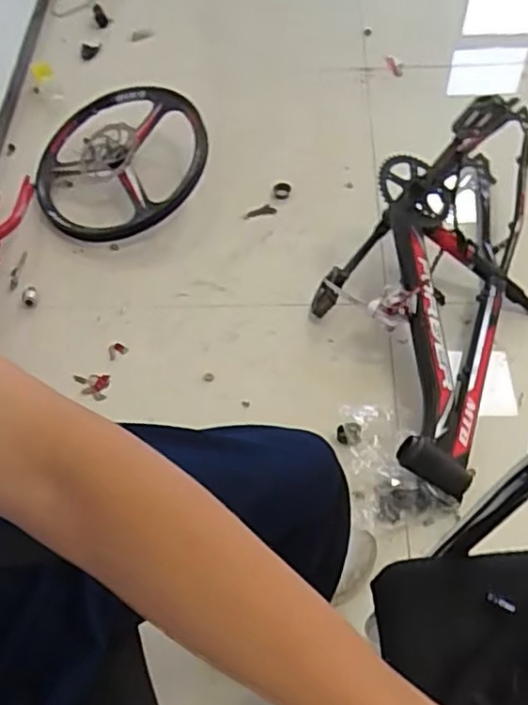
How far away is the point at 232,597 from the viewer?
292mm

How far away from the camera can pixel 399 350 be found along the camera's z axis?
1.254 metres

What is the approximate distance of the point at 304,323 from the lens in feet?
4.474

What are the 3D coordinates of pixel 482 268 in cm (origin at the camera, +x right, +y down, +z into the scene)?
(42.2, -15.6, 131.0)

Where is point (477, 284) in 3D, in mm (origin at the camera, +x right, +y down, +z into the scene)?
(425, -129, 1344)

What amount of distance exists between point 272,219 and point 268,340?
1.129 ft

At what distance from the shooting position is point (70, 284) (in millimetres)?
1460

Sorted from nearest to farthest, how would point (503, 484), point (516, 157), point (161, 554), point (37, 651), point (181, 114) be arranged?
point (161, 554), point (37, 651), point (503, 484), point (516, 157), point (181, 114)

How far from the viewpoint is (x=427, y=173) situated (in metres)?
1.305

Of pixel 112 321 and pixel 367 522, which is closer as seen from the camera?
pixel 367 522

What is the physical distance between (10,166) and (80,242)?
33.8 centimetres

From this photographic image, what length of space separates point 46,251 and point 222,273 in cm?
40.8

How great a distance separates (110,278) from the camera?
1469 mm

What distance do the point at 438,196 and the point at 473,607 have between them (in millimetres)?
967

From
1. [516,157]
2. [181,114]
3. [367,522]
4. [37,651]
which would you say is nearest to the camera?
[37,651]

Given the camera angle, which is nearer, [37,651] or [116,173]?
[37,651]

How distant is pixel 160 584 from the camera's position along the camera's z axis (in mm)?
295

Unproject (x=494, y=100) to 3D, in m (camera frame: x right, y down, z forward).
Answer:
(0.432, -0.464, 1.321)

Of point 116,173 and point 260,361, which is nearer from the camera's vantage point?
point 260,361

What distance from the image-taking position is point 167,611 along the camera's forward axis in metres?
0.301

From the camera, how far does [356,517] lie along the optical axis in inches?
42.93

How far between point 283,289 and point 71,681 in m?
1.042

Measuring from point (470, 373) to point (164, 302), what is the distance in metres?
0.638
